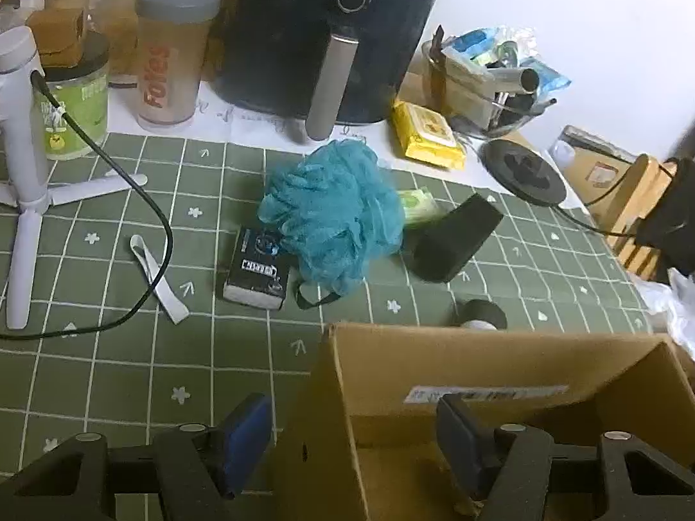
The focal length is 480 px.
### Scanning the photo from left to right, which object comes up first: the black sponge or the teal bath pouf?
The teal bath pouf

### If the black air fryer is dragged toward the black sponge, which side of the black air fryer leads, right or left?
Right

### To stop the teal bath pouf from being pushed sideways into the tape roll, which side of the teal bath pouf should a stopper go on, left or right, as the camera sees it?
Right

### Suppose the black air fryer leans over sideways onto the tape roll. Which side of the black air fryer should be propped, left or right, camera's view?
Right

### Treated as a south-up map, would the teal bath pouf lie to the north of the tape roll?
No

